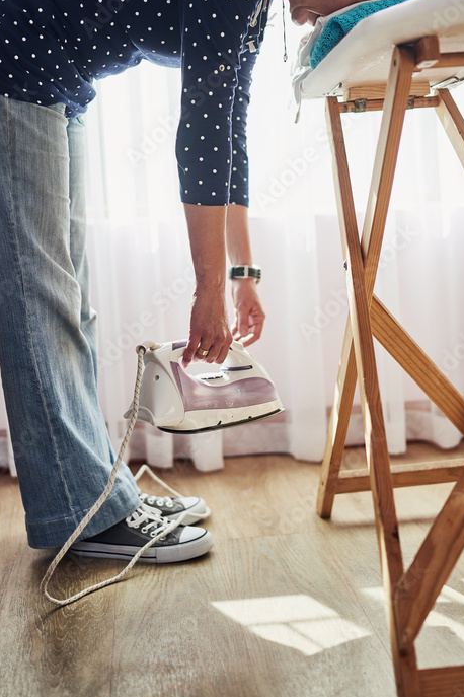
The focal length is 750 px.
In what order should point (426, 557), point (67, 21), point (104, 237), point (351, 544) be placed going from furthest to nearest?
point (104, 237) → point (351, 544) → point (67, 21) → point (426, 557)

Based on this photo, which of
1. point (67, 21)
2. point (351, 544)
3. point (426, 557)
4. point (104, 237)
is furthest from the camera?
point (104, 237)

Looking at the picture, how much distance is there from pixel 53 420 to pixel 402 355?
0.51 m

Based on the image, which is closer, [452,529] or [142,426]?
[452,529]

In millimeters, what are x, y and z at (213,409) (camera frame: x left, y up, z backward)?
(26, -85, -1055)

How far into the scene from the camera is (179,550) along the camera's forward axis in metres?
1.15

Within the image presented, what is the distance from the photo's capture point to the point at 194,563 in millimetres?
1152

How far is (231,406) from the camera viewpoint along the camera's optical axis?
1064 mm

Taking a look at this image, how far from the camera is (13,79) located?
997mm

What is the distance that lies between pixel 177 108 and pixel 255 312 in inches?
21.2

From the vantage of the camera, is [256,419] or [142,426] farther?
[142,426]

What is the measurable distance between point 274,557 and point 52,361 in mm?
445

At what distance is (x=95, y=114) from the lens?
5.09 feet

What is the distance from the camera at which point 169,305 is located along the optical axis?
5.37 feet

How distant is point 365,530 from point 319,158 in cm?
79

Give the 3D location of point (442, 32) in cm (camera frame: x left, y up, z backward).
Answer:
(-21, 32, -75)

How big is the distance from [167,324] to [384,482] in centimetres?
93

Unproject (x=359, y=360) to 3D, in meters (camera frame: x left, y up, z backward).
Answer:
(-0.15, -0.01, -0.88)

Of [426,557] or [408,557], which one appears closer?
[426,557]

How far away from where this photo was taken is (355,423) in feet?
5.67

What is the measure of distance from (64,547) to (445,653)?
1.72ft

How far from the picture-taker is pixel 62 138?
1.07 metres

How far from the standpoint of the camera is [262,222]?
5.36 ft
